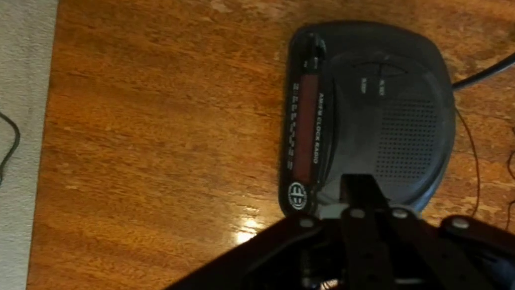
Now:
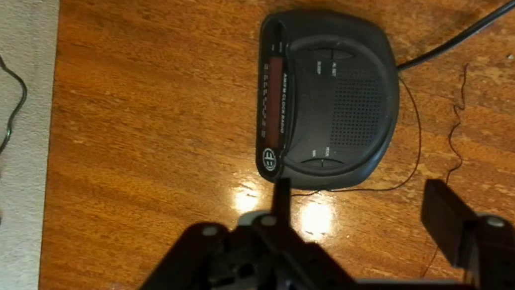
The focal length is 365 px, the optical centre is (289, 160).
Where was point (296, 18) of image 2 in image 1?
[333, 31]
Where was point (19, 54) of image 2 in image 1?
[13, 99]
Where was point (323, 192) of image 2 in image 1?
hidden
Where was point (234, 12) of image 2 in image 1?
[256, 31]
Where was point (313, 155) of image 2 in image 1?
hidden
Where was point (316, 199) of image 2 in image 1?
hidden
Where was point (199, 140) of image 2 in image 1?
[215, 179]
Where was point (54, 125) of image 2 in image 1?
[44, 168]
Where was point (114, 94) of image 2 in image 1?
[116, 129]
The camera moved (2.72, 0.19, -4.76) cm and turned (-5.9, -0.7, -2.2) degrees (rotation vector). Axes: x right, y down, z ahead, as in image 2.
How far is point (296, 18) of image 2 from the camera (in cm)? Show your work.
In image 1: (333, 31)
Lens distortion: small
With the camera's turn undone = (333, 31) rotated by (5.9, 0.7, 2.2) degrees = (345, -11)
Shift in x = 345 − 296 = 49 px
Pixels from centre = 345 − 289 = 56 px
Depth = (focal length × move right − pixels from centre × move ahead) ÷ shift = (365 × 2.72 − 56 × (-4.76)) ÷ 49 = (992.8 − (-266.56)) ÷ 49 = 1259.36 ÷ 49 = 25.7 cm
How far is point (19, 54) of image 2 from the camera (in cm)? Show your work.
In image 1: (13, 99)
Lens distortion: small
With the camera's turn undone = (13, 99) rotated by (5.9, 0.7, 2.2) degrees = (17, 50)
Shift in y = 50 − 54 = -4 px, too small to triangulate
Estimated depth ≈ 108.4 cm
